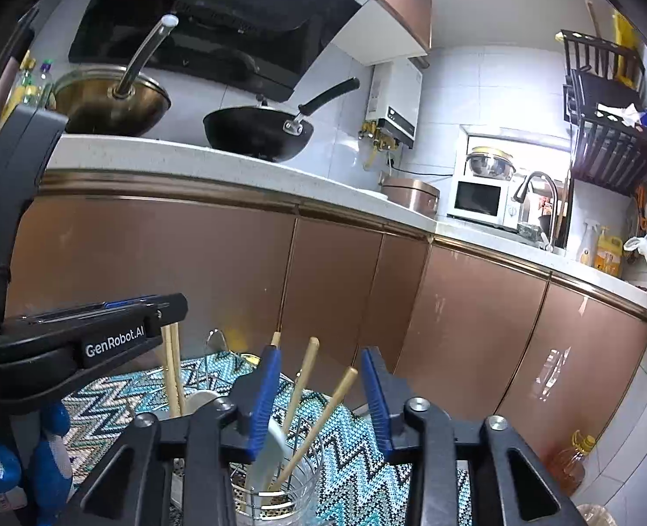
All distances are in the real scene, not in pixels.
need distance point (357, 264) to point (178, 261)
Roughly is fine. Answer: The distance of point (357, 264) from point (178, 261) is about 17 inches.
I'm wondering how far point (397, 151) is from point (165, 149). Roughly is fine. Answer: Going straight from point (165, 149) to point (397, 151) covers 60 inches.
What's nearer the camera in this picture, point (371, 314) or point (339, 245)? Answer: Between point (339, 245) and point (371, 314), the nearer to the camera turns out to be point (339, 245).
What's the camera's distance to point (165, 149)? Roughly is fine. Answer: The depth of point (165, 149) is 12 inches.
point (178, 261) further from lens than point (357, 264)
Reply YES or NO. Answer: NO.
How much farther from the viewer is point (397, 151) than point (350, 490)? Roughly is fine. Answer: Depth-wise, point (397, 151) exceeds point (350, 490) by 52 inches.
